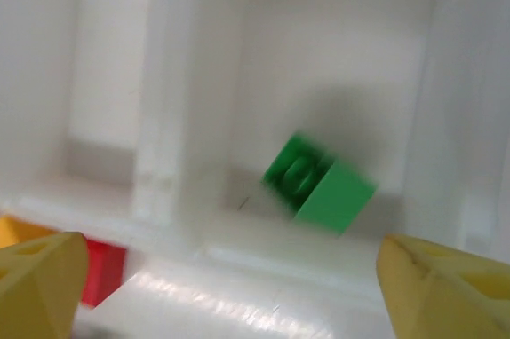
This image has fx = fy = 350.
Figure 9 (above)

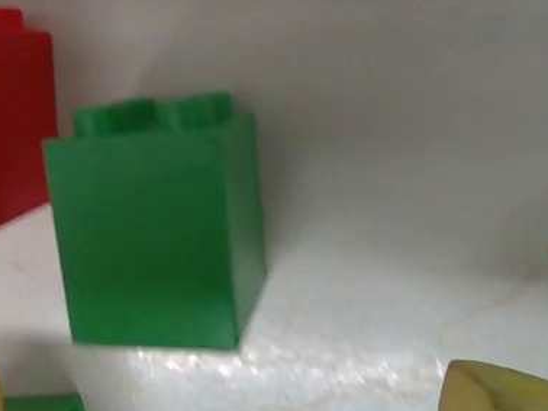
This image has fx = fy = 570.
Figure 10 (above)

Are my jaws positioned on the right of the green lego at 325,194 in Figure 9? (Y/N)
N.
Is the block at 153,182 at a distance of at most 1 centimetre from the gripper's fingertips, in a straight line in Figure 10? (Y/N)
N.
